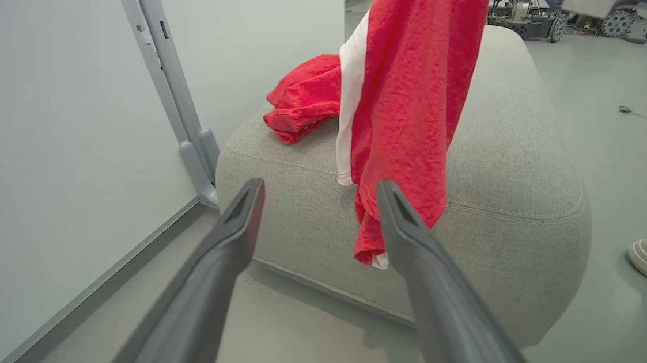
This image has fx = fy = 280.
How far from the camera would you say the point at x=621, y=53 is? Estimated at 1.558 m.
I need to know which of the point at x=249, y=25 and the point at x=90, y=346 is farther from the camera. The point at x=249, y=25 lies farther out.
The point at x=620, y=125 — depth? It's 0.960 m away.
What's the distance from my viewpoint to the point at x=113, y=86? The depth is 0.475 m.
Measure how much further back the point at x=201, y=130 is relative to the point at x=610, y=286. It's 0.173 m deeper.
